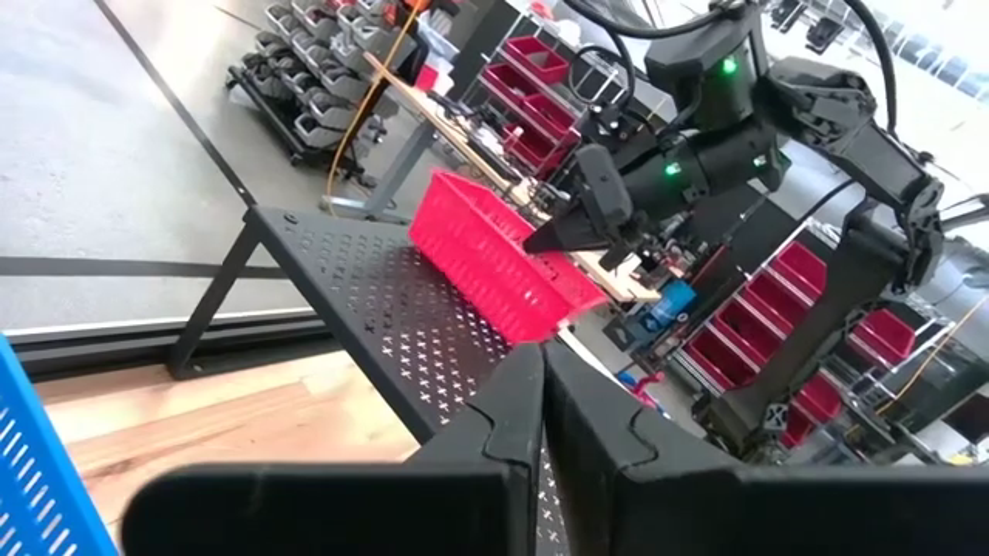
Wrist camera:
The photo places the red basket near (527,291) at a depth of 0.363 m.
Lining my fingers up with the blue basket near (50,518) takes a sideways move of 0.187 m left.
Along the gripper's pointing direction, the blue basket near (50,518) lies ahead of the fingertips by 0.055 m.
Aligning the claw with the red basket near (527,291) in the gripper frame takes 0.010 m right and 0.074 m down.
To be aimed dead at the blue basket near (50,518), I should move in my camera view down.
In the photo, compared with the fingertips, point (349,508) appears lower.
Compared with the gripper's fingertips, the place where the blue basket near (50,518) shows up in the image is lower.
